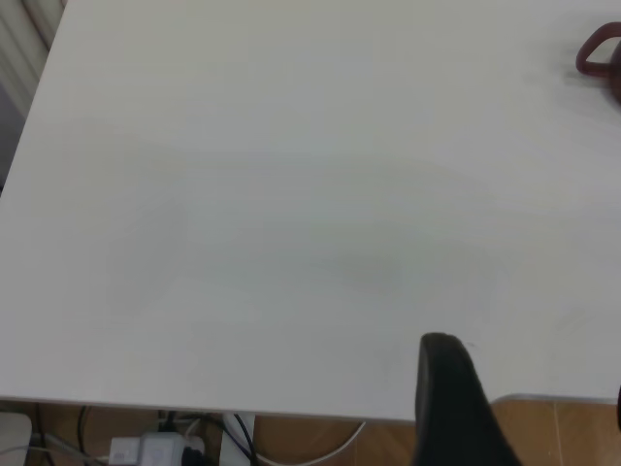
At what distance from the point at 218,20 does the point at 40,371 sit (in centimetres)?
38.0

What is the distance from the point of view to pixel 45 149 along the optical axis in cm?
55.4

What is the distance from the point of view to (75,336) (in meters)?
0.48

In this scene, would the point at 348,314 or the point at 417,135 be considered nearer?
the point at 348,314

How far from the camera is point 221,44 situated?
606 millimetres

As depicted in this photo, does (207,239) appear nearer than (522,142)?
Yes

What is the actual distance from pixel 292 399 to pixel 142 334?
5.18 inches

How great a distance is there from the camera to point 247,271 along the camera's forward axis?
49.9cm

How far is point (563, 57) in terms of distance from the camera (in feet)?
1.95

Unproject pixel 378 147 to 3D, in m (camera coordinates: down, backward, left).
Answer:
(-0.086, -0.551, -0.057)

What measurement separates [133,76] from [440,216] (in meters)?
0.33

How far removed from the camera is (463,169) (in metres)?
0.54

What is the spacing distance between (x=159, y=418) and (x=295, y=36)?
32.24 inches

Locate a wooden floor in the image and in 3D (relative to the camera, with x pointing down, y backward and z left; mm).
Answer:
(553, 431), at (357, -1117, -440)

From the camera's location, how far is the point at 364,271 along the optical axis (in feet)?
1.63

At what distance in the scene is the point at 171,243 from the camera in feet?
1.68

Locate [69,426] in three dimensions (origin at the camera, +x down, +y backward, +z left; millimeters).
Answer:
(358, -1150, 474)

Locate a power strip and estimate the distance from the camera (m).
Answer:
(146, 449), 1.017 m

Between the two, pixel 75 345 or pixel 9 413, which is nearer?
pixel 75 345
